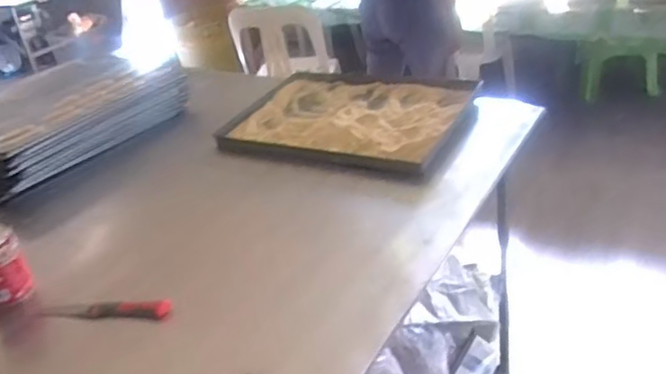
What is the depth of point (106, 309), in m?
0.849
